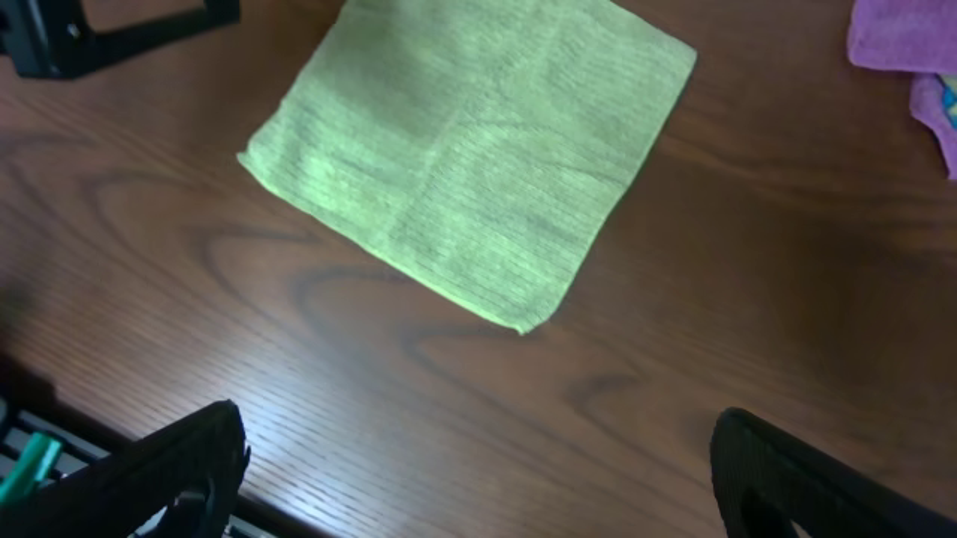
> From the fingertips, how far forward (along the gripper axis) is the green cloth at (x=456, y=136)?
342 millimetres
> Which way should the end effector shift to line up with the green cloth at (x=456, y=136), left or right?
left
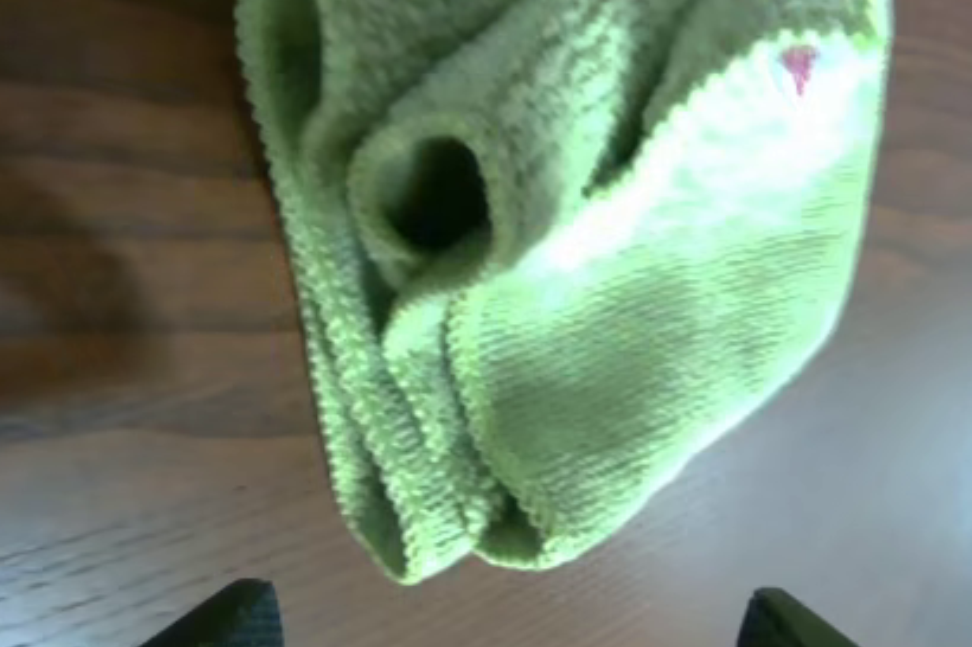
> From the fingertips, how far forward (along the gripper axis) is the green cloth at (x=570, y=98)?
33 millimetres
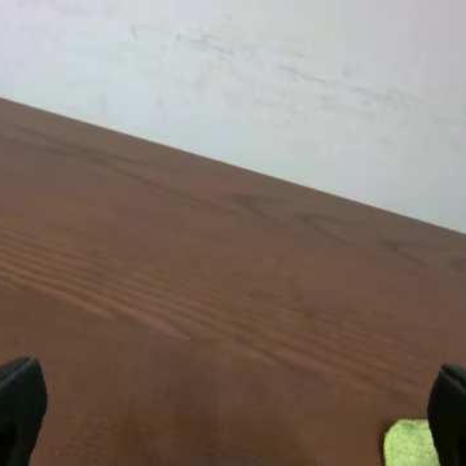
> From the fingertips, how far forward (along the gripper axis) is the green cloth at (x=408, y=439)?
130 millimetres
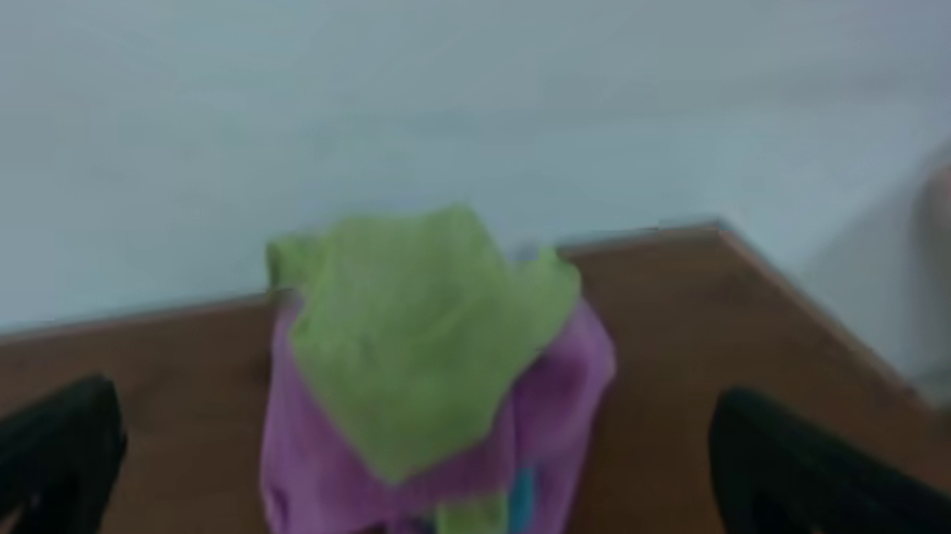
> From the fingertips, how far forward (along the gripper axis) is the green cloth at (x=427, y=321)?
206 millimetres
